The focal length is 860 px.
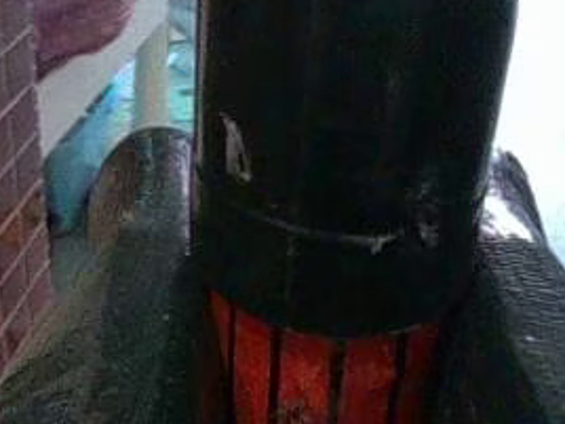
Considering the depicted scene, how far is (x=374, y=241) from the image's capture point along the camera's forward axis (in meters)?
0.063

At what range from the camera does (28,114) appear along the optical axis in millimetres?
709

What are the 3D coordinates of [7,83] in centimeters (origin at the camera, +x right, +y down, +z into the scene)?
(-21.9, -10.2, 65.9)

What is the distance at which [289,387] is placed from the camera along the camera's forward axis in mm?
71

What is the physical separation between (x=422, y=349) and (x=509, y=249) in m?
0.011

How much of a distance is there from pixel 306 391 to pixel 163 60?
3.671 feet

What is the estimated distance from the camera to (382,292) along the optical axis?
2.58 inches

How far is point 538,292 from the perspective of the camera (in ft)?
0.220

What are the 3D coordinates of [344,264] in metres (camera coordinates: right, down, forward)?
(0.004, 0.004, 0.064)

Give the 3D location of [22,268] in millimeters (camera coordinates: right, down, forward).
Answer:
(-235, 50, 756)

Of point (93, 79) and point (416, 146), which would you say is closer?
point (416, 146)

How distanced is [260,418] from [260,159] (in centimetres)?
2.4

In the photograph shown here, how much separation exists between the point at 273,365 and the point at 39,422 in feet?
0.065

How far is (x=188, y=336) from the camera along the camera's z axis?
6.6cm

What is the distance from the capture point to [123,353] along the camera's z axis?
62mm

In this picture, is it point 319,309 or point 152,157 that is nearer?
point 319,309

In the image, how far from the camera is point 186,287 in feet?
0.228

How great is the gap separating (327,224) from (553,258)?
21 mm

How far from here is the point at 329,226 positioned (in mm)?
62

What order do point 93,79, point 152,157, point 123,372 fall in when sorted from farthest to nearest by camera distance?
point 93,79 > point 152,157 > point 123,372

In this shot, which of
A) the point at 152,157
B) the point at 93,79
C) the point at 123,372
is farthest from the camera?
the point at 93,79
